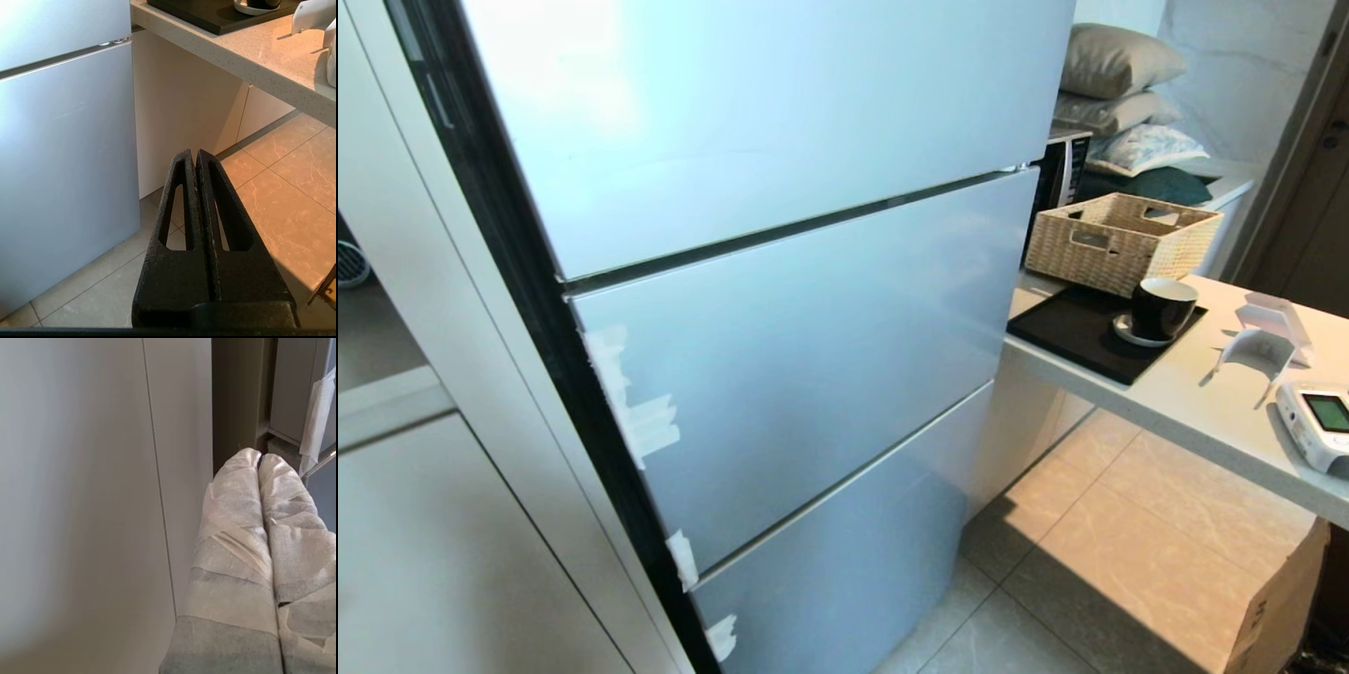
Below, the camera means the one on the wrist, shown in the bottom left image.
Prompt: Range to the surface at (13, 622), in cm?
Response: The surface at (13, 622) sits about 36.2 centimeters away.

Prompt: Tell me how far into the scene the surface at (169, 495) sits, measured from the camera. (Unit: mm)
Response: 426 millimeters.

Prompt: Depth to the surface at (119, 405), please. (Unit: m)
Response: The camera is 0.325 meters from the surface at (119, 405).

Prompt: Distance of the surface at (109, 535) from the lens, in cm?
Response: That's 38.9 centimeters.

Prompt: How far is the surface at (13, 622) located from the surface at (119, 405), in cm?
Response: roughly 17.7 centimeters

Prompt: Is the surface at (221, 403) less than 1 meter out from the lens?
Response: yep

